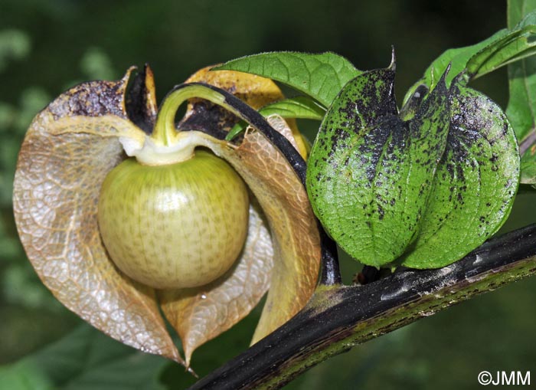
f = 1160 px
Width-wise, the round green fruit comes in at 0.7 in.
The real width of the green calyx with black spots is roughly 0.8 in.
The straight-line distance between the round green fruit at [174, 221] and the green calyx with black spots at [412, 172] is 1.1 in.
